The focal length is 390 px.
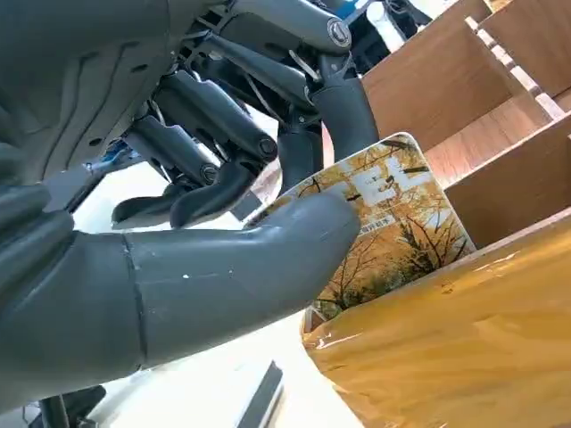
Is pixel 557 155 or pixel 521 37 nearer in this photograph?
pixel 557 155

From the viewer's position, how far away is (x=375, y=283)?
0.117 meters

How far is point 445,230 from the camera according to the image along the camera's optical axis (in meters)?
0.101

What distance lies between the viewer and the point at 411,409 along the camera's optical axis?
0.408 ft

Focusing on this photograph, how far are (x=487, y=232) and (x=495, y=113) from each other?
116mm

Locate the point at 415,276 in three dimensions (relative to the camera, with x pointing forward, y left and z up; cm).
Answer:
(11.1, -3.9, -1.9)

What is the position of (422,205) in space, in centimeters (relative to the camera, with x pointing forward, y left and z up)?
(10.0, -3.7, 0.2)

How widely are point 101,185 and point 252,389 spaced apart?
13.14 inches

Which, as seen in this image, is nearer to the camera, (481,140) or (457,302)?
(457,302)

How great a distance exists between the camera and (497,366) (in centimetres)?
10.5

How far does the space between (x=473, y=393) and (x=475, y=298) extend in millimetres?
36

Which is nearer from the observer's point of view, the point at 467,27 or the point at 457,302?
the point at 457,302

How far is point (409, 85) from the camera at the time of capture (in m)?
0.223

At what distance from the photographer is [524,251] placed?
0.091m

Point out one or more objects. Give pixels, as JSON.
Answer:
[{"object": "card", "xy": [397, 215]}]

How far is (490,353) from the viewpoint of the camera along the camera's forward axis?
0.104 metres

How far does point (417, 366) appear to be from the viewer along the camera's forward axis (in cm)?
11.6

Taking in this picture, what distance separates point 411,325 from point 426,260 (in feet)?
0.066
